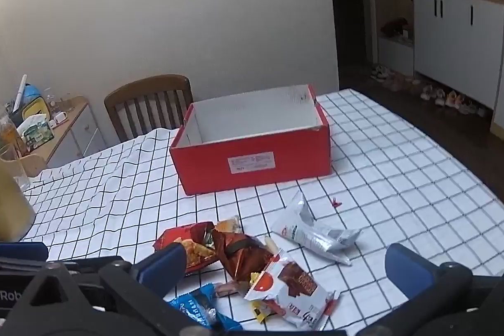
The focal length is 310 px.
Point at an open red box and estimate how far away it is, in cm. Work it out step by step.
Location: (252, 160)
Edges: (170, 151), (329, 127)
Size in the image = √((329 - 170)² + (151 - 127)²) = 161 px
Actual size ≈ 27.3 cm
Distance = focal length · actual size / size in the image = 310 · 27.3 / 161 = 52.6 cm
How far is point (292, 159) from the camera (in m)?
0.535
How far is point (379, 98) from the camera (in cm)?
259.9
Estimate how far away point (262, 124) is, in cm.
71.4
